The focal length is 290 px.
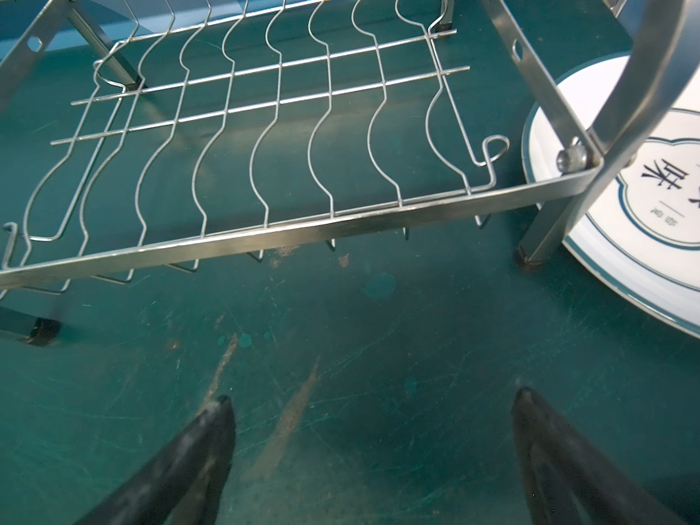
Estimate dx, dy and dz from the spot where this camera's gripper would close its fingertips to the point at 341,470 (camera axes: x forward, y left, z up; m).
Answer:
(0.053, 0.007, -0.050)

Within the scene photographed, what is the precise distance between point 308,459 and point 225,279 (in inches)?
4.39

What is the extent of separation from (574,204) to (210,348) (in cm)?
20.5

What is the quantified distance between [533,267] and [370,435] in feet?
0.420

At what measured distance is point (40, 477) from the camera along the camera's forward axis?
0.172m

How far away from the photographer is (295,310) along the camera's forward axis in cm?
18.5

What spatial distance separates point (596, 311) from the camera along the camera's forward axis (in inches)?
6.24

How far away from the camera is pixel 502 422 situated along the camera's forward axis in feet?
0.482

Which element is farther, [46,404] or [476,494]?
[46,404]

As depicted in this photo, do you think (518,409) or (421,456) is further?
(421,456)

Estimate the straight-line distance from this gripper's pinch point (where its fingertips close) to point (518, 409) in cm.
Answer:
4.8

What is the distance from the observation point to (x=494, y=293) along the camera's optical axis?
0.170 m

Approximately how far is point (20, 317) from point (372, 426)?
0.227m

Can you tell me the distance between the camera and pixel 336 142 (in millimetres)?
222

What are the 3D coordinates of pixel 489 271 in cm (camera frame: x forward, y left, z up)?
(17.5, -8.5, -0.4)

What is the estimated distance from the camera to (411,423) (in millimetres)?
154

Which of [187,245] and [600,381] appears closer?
[187,245]

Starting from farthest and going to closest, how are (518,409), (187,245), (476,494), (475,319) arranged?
(475,319), (476,494), (187,245), (518,409)

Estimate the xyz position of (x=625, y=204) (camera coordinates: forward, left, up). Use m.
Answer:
(0.170, -0.169, 0.033)

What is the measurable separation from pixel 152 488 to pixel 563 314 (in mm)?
185

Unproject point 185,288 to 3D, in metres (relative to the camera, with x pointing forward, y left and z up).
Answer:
(0.202, 0.108, -0.015)

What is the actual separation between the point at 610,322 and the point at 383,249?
0.429 feet

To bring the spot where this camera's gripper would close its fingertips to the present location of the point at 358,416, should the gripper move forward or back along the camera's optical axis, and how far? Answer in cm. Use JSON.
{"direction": "forward", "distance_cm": 6.0}

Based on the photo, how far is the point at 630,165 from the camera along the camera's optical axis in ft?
0.592

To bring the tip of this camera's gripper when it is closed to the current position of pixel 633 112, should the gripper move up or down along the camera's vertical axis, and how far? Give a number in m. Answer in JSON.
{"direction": "up", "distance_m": 0.091}

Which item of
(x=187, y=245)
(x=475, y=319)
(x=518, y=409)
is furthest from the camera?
(x=475, y=319)

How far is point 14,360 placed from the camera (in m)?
0.200
